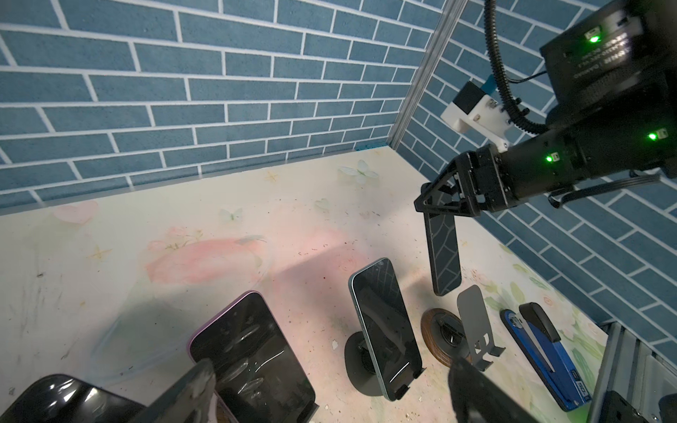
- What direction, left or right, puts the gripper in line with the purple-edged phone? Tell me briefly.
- Should be left.
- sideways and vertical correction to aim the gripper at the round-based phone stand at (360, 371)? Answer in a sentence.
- Jog 0.048 m right and 0.234 m down.
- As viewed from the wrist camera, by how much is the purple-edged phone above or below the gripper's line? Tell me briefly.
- 0.143 m down in the tool frame.
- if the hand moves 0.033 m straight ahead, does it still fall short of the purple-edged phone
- yep
